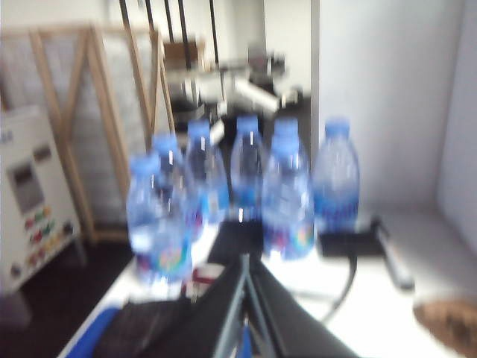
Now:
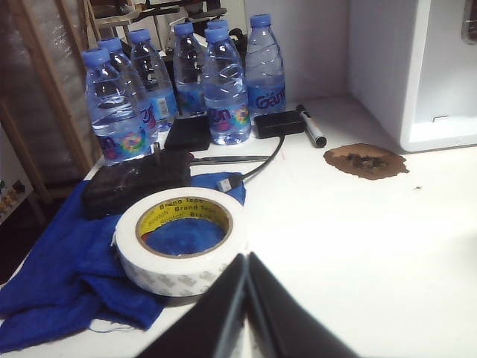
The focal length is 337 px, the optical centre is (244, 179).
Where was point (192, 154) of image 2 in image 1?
hidden
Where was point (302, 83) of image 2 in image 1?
[379, 189]
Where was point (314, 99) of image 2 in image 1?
[391, 209]
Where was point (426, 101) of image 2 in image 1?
out of view
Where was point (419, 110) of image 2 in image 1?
out of view
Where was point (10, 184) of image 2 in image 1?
[59, 226]
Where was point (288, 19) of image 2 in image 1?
[370, 120]
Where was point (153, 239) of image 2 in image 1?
out of view
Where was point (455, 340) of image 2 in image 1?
out of view
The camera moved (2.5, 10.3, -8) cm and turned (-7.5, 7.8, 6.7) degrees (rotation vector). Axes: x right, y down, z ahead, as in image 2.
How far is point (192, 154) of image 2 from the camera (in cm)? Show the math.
In image 1: hidden, so can't triangulate
Estimated depth ≈ 51.1 cm
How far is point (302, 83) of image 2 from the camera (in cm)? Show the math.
In image 1: (379, 189)
Lens distortion: small
Corrected for the turn = (379, 189) rotated by (7.5, -7.8, -6.7) degrees = (327, 133)
Parallax in y = 133 − 83 = 50 px
Pixels from centre = 133 − 179 = -46 px
Depth = (focal length × move down − pixels from centre × move ahead) / parallax = (337 × 10.3 − (-46) × (-8)) / 50 = (3471.1 − 368) / 50 = 3103.1 / 50 = 62.1 cm
